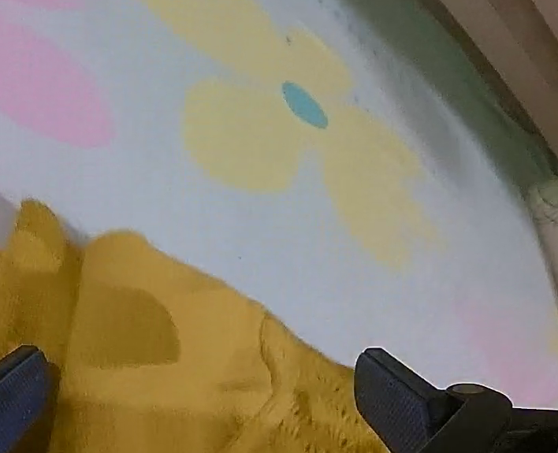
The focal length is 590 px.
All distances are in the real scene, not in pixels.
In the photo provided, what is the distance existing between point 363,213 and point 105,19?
8.39 inches

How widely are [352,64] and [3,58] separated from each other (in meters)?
0.394

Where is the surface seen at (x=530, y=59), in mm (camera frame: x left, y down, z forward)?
(-487, -314, 1024)

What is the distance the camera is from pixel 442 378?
0.370m

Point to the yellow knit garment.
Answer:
[177, 367]

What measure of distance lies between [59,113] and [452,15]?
2.934 feet

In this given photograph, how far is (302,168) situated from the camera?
0.367 metres

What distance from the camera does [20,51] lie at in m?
0.228

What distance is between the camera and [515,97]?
107.5 centimetres

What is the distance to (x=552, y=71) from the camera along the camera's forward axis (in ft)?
3.446

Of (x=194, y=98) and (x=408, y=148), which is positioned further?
(x=408, y=148)

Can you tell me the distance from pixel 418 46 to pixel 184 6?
0.541 meters

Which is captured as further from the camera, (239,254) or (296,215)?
(296,215)

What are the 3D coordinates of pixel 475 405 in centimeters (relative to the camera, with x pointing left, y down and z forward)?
(-3.5, 3.1, 9.7)

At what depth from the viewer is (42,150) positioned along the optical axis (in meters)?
0.212

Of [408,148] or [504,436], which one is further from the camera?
[408,148]

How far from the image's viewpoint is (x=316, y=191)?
0.367 metres

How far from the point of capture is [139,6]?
1.051 ft
